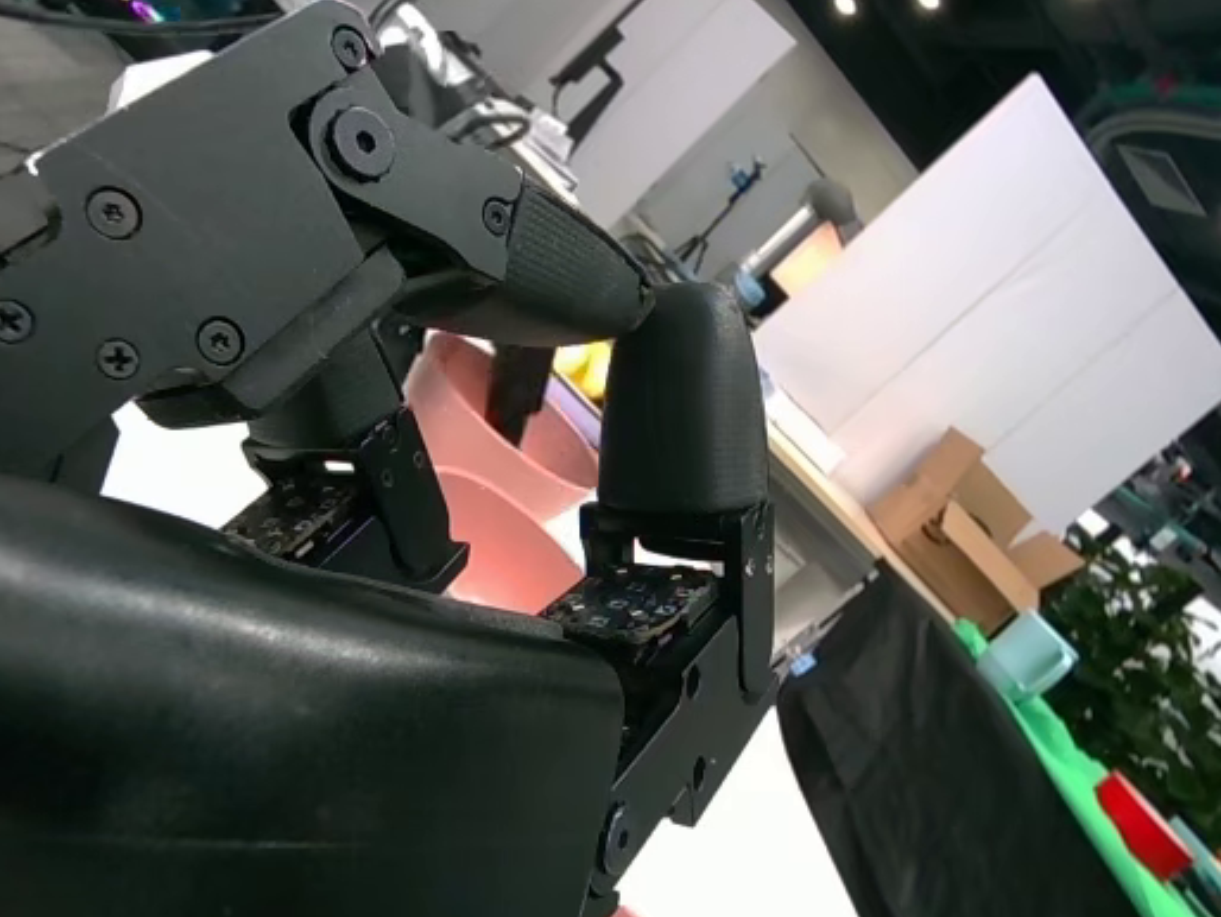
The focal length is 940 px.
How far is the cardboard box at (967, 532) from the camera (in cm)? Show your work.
Actual size: about 39.0 cm
Endpoints: (915, 475), (1037, 607)
Size in pixels = sqrt((1037 - 915)^2 + (607 - 475)^2) = 180 px
Distance = focal length * actual size / size in pixels = 940 * 39.0 / 180 = 203.7 cm
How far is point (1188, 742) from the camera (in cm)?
319.4
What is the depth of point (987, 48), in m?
4.470
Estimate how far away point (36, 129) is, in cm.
197.0
